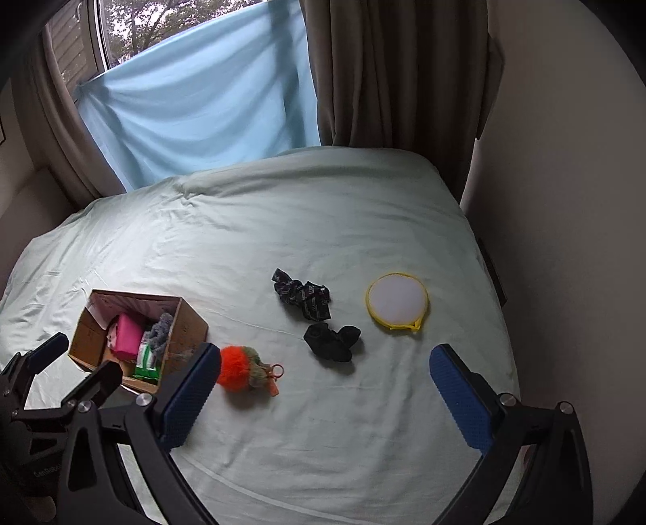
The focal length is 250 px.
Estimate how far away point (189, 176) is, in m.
0.700
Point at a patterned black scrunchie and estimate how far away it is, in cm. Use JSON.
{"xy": [303, 295], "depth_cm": 38.7}
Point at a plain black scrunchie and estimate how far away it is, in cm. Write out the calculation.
Location: (332, 343)
Endpoints: (304, 339), (354, 345)
Size in pixels = sqrt((354 - 304)^2 + (345 - 339)^2) = 50 px
Physical size: about 7.5 cm
Depth = focal length * physical size / size in pixels = 250 * 7.5 / 50 = 37.5 cm
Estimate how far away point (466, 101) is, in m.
0.528
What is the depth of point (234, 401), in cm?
32.8
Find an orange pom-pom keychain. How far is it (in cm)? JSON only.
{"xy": [238, 367], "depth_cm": 31.4}
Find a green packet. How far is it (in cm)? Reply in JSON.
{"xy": [147, 359], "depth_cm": 33.9}
